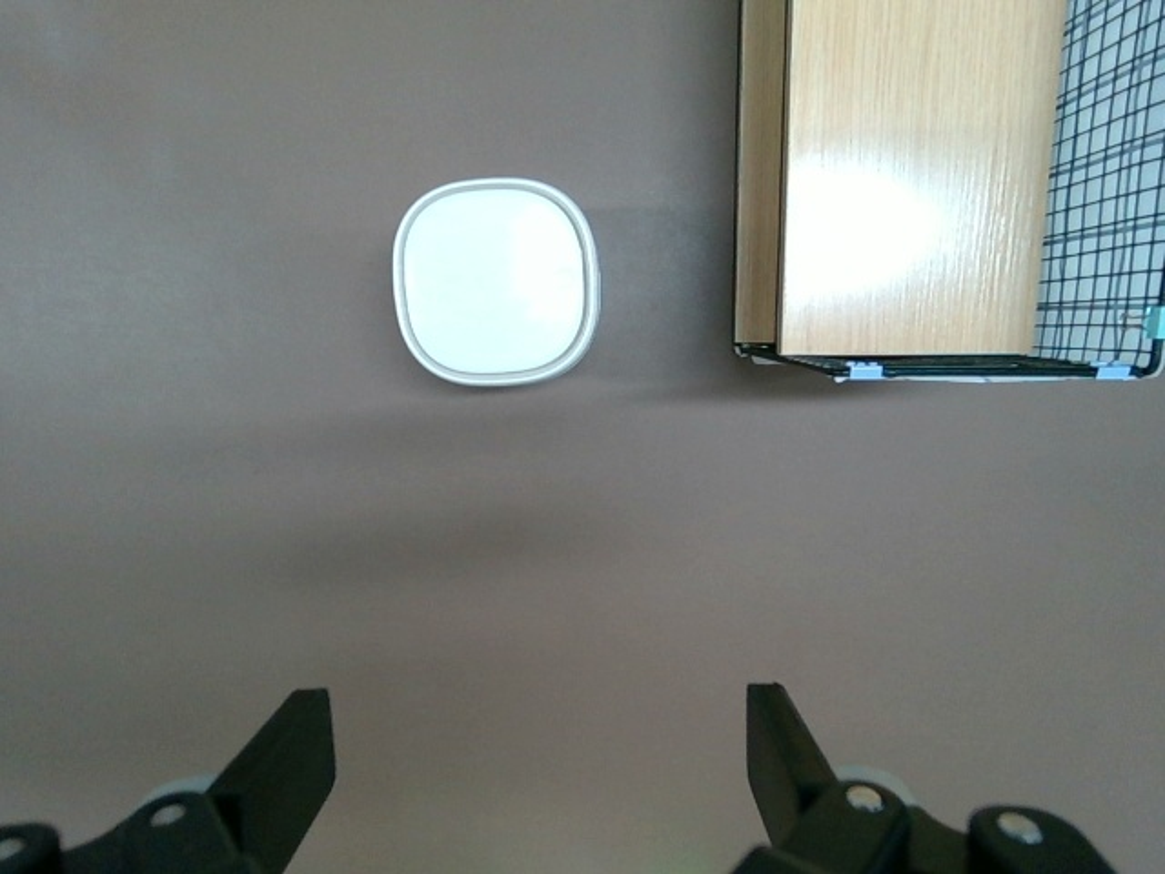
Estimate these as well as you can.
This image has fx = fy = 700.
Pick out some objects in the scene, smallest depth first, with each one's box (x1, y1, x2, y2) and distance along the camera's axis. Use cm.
1. light wooden box: [735, 0, 1165, 379], 40.7 cm
2. white plastic container: [393, 178, 601, 386], 44.8 cm

